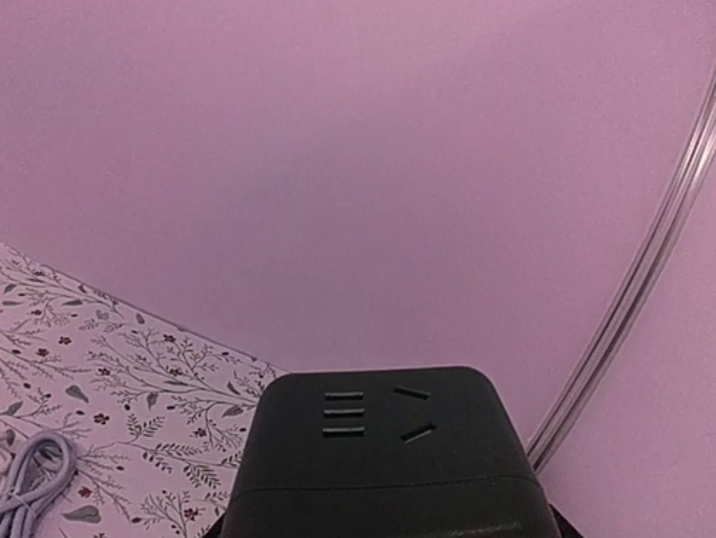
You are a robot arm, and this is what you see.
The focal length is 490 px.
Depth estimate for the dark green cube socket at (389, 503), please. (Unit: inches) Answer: 2.8 in
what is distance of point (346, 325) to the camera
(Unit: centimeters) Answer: 63.5 cm
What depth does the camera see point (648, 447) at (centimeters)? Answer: 45.0 cm
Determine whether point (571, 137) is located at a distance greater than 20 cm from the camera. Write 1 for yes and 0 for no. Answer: 1
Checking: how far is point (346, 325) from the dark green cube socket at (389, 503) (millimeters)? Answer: 565 mm
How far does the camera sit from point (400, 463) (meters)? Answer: 0.081 m
